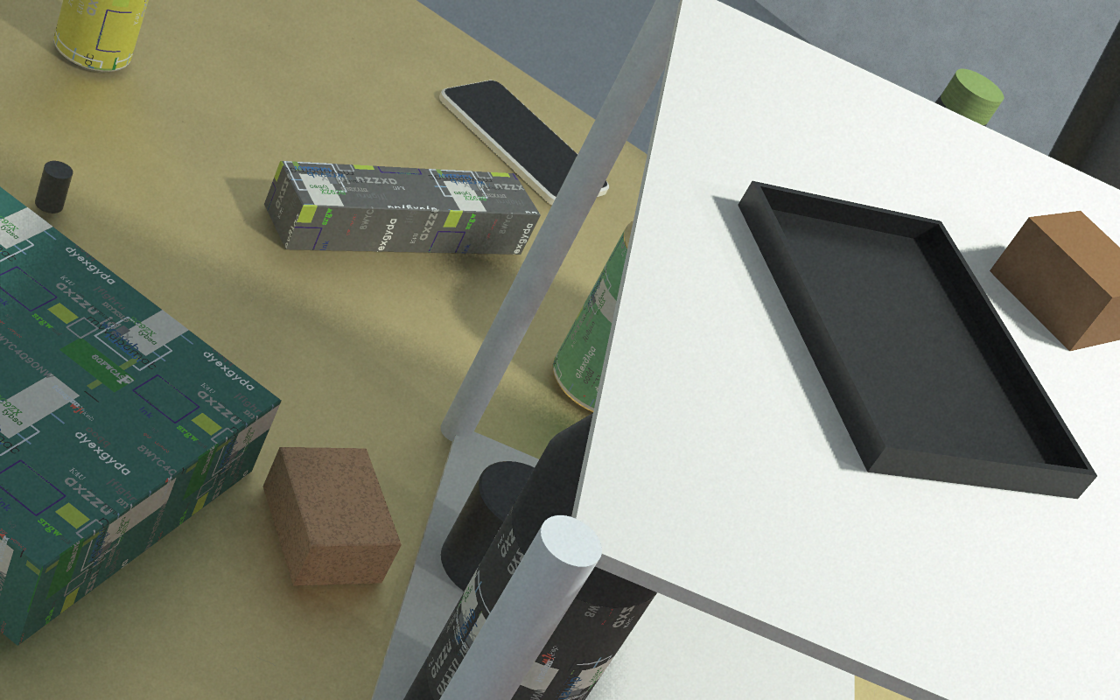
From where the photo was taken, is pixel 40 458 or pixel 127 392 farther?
pixel 127 392

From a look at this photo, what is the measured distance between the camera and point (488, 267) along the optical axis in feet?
3.76

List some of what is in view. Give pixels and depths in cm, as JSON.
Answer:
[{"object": "block", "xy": [1066, 277], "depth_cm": 69.6}, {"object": "tray", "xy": [912, 346], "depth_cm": 64.4}]

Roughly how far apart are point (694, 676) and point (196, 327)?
35.5cm

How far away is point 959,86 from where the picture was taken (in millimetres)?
901

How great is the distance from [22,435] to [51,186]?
0.25m

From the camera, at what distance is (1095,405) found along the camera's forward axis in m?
0.67

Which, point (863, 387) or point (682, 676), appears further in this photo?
point (682, 676)

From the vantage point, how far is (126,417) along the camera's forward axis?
2.703 ft

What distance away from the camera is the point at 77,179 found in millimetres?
1038

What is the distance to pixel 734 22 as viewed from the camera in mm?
810

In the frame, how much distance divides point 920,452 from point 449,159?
70.9 centimetres

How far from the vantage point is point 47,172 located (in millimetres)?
988

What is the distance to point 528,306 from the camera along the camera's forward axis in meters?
0.93

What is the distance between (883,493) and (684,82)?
0.807 feet

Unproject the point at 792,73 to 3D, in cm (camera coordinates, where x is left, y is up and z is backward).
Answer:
(-11.1, 13.3, -79.3)

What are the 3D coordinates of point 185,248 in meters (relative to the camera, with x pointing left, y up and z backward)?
(0.233, 0.064, -1.031)

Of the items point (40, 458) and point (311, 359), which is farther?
point (311, 359)
